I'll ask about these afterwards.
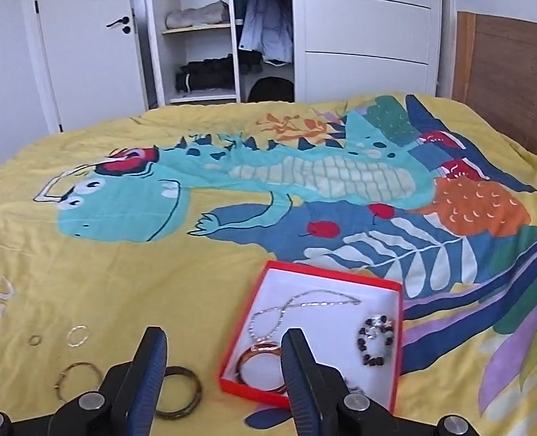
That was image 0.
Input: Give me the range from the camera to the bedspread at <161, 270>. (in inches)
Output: 21.2
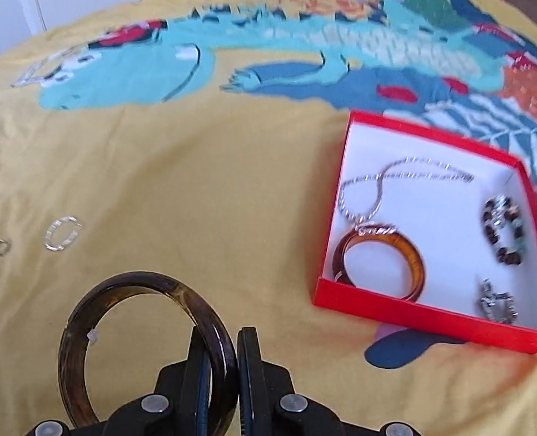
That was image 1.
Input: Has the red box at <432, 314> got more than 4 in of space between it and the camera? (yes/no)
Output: yes
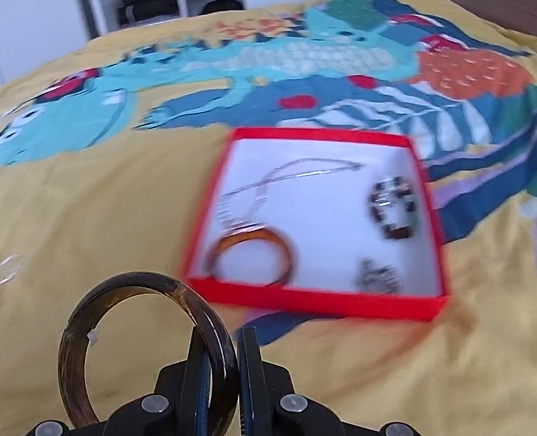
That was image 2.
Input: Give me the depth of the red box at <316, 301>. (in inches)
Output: 9.6
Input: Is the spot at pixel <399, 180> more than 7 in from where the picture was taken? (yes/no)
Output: yes
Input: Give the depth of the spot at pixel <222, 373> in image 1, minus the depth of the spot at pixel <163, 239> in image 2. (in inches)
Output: -8.8
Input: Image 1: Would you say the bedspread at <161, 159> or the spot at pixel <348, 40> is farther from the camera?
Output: spot at pixel <348, 40>
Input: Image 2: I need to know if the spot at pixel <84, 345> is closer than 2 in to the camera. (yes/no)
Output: no
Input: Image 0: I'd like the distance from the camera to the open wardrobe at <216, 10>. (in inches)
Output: 60.6
